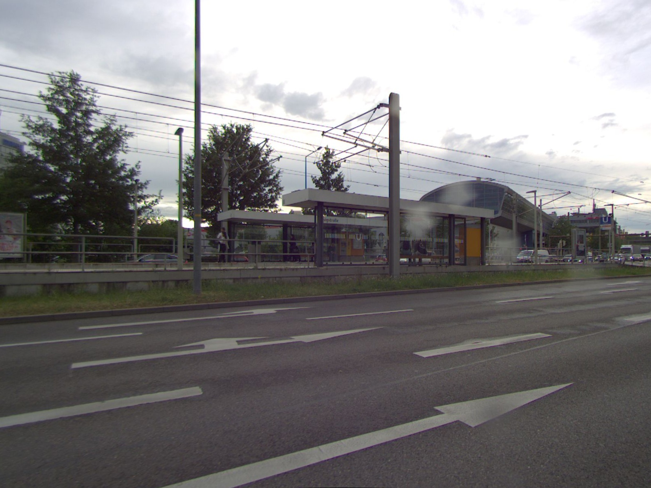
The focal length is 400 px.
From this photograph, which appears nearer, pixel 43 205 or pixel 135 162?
pixel 43 205

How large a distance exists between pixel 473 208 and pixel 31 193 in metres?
31.4

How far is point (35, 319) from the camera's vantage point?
7905 millimetres

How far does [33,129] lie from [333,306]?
103 ft

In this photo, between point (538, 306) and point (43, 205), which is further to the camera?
point (43, 205)

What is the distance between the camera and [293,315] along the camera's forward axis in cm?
846

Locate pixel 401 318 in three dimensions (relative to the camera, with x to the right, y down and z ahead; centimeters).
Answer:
(159, 148, 822)

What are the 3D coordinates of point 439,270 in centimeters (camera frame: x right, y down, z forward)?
(511, 115, 1772)

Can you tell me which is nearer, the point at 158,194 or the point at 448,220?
the point at 448,220

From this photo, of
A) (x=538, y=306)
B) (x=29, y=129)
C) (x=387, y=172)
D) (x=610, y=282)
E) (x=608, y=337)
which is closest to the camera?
(x=608, y=337)

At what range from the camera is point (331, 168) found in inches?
1698

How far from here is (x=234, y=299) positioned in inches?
399

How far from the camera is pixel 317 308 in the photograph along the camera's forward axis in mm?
9458

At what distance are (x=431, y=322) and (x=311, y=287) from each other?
471 centimetres

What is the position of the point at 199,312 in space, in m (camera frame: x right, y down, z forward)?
(-2.73, 1.44, 8.85)

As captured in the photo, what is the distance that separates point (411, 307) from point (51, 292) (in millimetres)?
8665

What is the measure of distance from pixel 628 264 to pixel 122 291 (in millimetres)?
33263

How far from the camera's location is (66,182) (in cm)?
2769

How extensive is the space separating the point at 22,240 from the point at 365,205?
596 inches

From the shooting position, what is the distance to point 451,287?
1435 cm

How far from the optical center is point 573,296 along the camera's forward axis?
11.9 m

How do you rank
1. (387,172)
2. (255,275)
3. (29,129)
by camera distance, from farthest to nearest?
(29,129), (387,172), (255,275)

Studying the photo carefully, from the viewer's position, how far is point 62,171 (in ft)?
99.8
